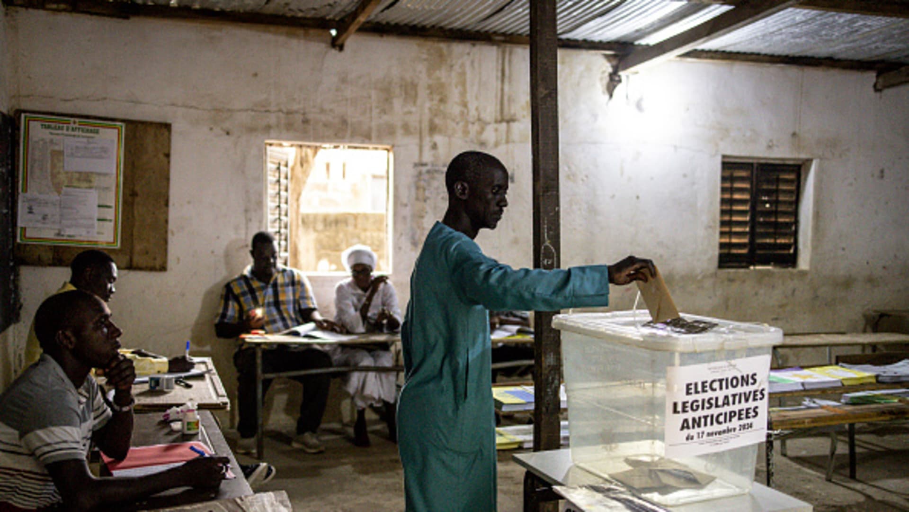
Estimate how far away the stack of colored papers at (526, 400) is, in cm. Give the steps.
Edge pixels: (494, 399), (566, 396)
Real size ≈ 37.3 cm
Size in pixels = √((566 − 494)² + (399 − 396)²) = 72 px
Focal length ≈ 760 px
Distance from the camera = focal length × real size ÷ size in pixels = 760 × 37.3 ÷ 72 = 393.7 cm
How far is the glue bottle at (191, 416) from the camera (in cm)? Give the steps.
Edge pixels: (190, 402), (190, 435)
Real size ≈ 12.2 cm
Size in pixels = 435 − 402 = 33 px
Distance from the camera = focal length × real size ÷ size in pixels = 760 × 12.2 ÷ 33 = 281.0 cm
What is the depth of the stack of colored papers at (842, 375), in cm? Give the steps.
Edge pixels: (809, 368), (875, 383)
Real size ≈ 41.1 cm
Size in pixels = √((875 − 809)² + (383 − 368)²) = 68 px
Distance from the camera = focal length × real size ÷ size in pixels = 760 × 41.1 ÷ 68 = 459.4 cm
